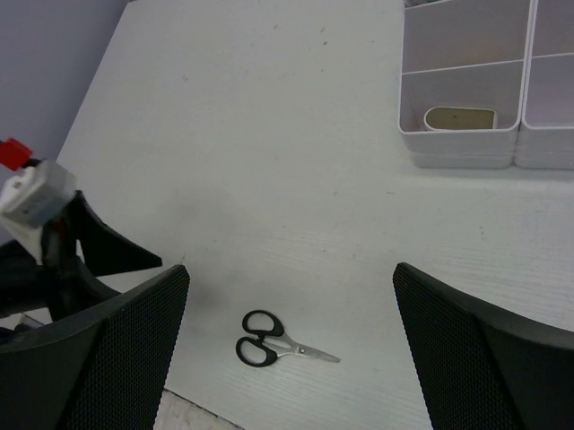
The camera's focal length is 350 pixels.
<question>Identify whichever of the spot at (160, 219) and the spot at (440, 264) lies farther from the camera.</question>
<answer>the spot at (160, 219)</answer>
<question>distance camera the tan eraser near (459, 118)
Give it in m. A rough figure will do.</question>
<answer>Close to 0.33m.</answer>
<question>Depth estimate for the spot at (287, 42), please. Give it in m. A rough figure will do.</question>
<answer>0.52m.</answer>
<question>The white organiser box near (459, 148) is how far from the camera? Give it in m. A rough figure will do.</question>
<answer>0.31m.</answer>
<question>Estimate how far from the lens the spot at (355, 19) is. Give it in m. A rough figure will do.</question>
<answer>Estimated at 0.48m.</answer>
